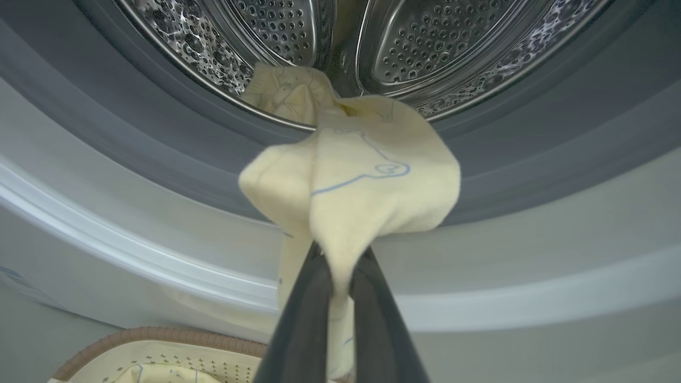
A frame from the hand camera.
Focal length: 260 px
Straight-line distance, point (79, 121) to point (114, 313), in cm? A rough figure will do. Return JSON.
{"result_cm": 24}
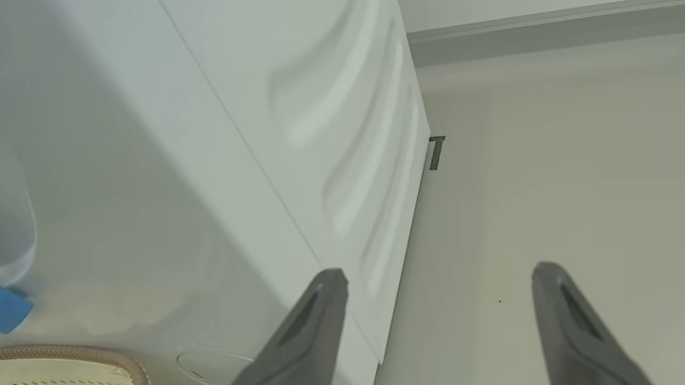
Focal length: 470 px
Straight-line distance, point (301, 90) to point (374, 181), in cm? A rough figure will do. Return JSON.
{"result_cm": 15}
